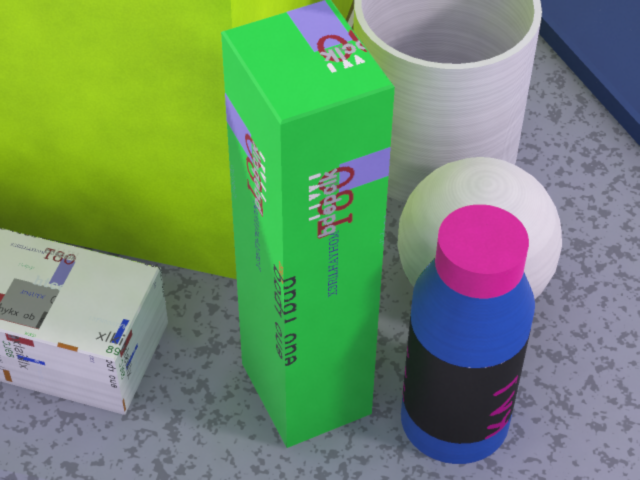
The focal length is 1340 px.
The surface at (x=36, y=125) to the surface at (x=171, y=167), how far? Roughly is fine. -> Around 6 centimetres.
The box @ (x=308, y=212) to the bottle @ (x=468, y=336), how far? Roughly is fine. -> Around 8 centimetres.
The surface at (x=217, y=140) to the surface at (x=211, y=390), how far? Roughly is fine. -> Around 10 centimetres.
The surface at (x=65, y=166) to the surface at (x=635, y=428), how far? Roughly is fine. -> Around 25 centimetres.
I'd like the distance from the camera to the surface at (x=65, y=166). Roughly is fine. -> Around 54 centimetres.
